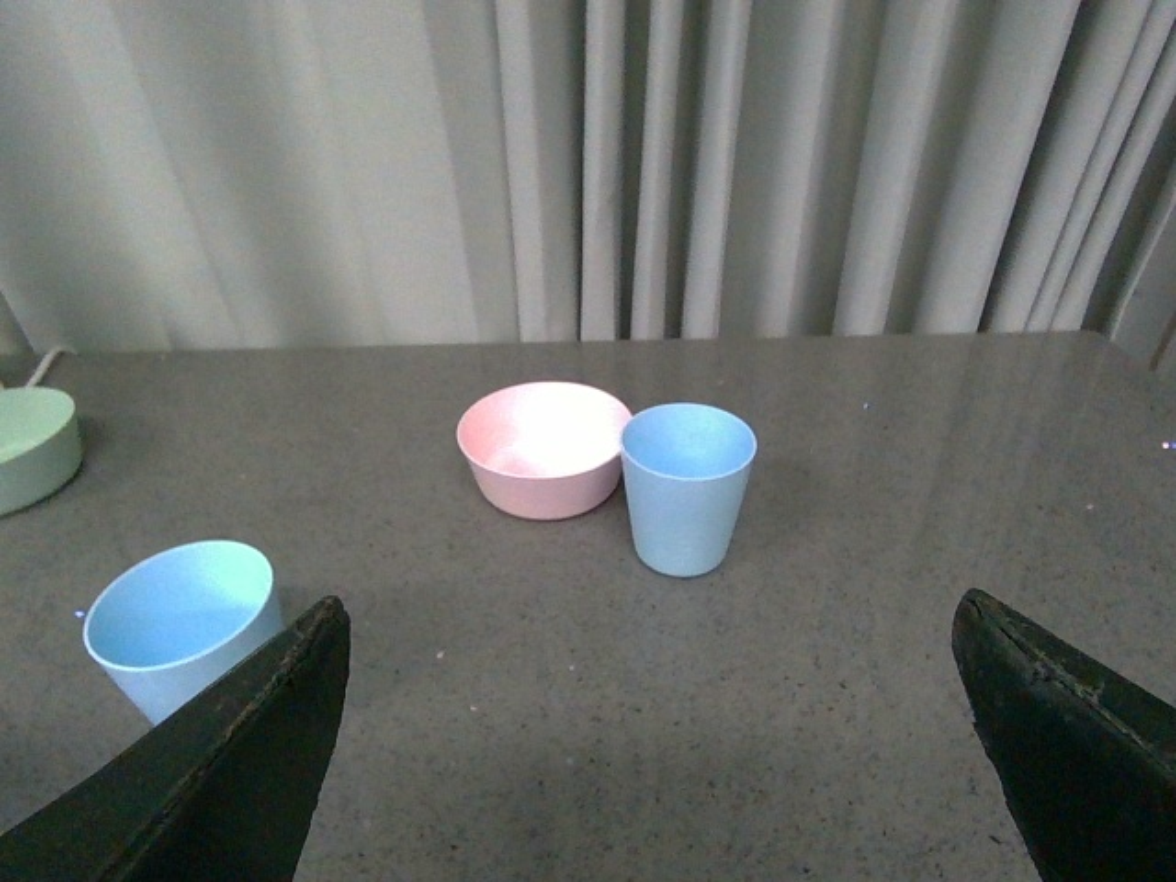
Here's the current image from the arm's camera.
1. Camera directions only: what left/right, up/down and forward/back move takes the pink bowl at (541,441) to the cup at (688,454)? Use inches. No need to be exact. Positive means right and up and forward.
+4, +0, -4
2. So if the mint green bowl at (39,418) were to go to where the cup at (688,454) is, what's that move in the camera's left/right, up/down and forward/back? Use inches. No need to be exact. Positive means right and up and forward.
+19, -1, -4
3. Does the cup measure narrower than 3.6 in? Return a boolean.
True
